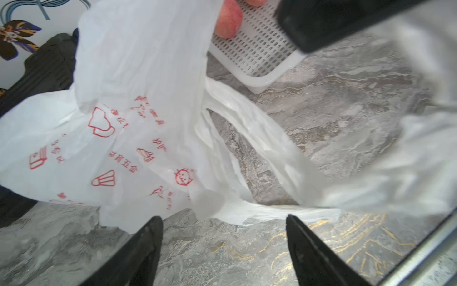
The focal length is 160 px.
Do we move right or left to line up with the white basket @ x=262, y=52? Right
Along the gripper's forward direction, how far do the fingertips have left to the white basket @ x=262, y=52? 0.336 metres
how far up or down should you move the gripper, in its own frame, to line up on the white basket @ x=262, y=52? Up: 0.081 metres
